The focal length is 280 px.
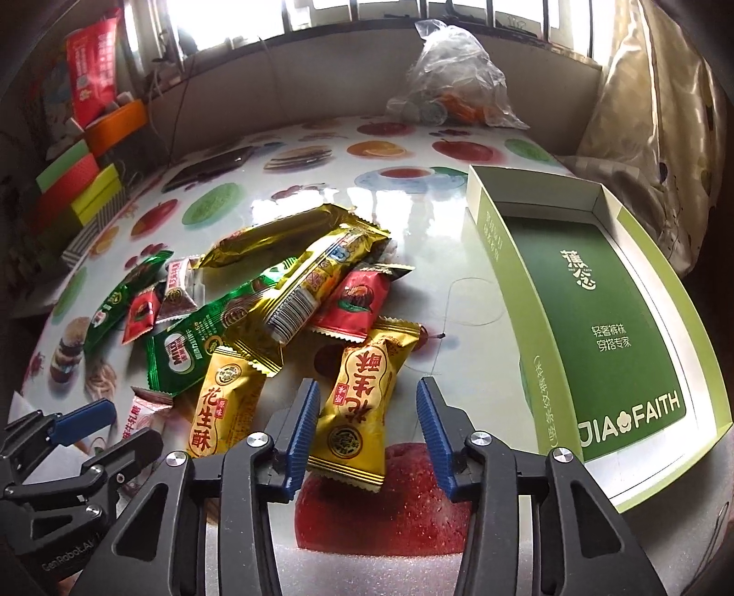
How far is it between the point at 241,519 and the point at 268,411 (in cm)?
8.7

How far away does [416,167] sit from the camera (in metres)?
0.280

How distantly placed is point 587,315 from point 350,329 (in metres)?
0.150

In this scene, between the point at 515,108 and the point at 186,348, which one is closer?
the point at 186,348

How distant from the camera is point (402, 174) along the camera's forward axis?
0.269 meters

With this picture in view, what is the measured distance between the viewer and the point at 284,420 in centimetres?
9.0

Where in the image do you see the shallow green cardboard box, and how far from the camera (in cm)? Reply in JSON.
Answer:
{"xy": [597, 294], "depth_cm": 14.9}

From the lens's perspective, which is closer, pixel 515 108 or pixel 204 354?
pixel 204 354

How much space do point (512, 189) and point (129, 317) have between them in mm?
334

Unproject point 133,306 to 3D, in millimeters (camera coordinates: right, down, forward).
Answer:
(-184, -4, 168)

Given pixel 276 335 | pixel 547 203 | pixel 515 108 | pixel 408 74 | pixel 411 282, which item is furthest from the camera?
pixel 515 108

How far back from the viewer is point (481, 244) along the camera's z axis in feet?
0.626

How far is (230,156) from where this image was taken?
0.372m

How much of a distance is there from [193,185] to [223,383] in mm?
377

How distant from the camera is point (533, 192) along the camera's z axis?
0.203m

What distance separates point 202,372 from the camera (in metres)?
0.138

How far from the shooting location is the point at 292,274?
0.143m

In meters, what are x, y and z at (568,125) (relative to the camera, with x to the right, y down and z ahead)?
(0.486, -0.447, 0.433)

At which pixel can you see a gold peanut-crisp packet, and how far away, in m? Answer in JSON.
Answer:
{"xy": [363, 404], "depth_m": 0.111}
